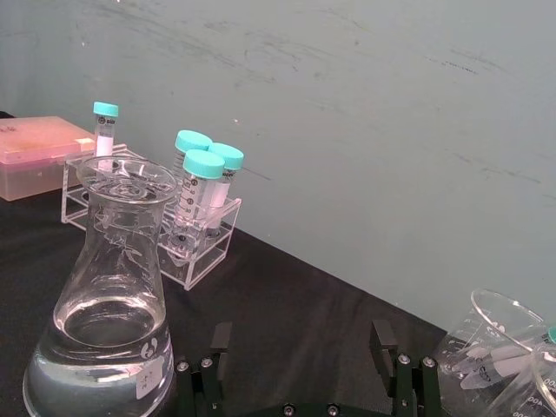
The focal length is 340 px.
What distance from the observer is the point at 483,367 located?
0.886 feet

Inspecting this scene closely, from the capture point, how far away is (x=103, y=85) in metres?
0.78

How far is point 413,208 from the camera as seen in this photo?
64.4 cm

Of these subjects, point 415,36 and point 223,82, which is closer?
point 415,36

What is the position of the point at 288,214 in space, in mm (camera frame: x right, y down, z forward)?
(24, 11, 733)

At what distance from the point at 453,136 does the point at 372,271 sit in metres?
0.30

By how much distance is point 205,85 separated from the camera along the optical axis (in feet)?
2.29

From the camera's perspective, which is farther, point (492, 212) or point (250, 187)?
point (250, 187)

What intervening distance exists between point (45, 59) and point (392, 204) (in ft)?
2.85

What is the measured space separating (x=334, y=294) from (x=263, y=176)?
15.19 inches

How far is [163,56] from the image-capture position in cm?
70.9

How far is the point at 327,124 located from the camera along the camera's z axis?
0.65m

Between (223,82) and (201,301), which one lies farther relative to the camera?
(223,82)

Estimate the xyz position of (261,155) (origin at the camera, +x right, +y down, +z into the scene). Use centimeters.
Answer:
(-3.4, -11.2, 71.0)

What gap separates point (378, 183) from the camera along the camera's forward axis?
65.0 cm

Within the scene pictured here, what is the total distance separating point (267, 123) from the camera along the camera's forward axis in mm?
683

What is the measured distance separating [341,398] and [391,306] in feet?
0.48

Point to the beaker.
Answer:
(109, 304)
